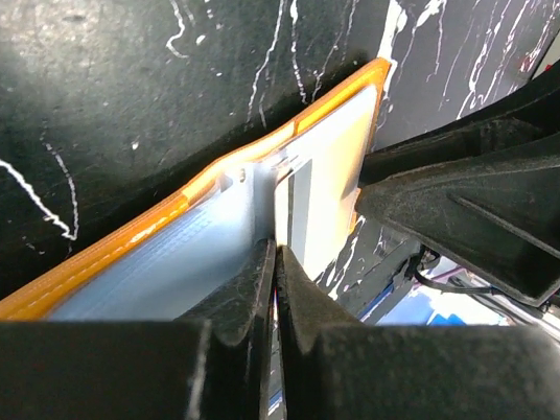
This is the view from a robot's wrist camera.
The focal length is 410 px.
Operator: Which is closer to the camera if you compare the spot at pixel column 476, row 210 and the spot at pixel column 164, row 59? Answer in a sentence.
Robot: When the spot at pixel column 476, row 210 and the spot at pixel column 164, row 59 are compared by distance to the camera, the closer is the spot at pixel column 164, row 59.
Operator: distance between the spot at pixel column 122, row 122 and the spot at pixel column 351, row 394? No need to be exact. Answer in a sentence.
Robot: distance from the spot at pixel column 122, row 122 to the spot at pixel column 351, row 394 is roughly 80 mm
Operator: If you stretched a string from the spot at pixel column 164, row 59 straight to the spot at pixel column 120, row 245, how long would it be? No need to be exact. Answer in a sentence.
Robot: Between the spot at pixel column 164, row 59 and the spot at pixel column 120, row 245, the distance is 45 mm.
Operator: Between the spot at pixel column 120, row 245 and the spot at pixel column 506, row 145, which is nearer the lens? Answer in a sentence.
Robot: In the depth comparison of the spot at pixel column 506, row 145 and the spot at pixel column 120, row 245, the closer one is the spot at pixel column 120, row 245.
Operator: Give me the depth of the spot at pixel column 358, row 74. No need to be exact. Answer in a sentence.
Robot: The image puts the spot at pixel column 358, row 74 at a depth of 148 mm.
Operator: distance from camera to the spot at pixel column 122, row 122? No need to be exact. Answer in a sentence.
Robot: The spot at pixel column 122, row 122 has a depth from the camera of 91 mm.
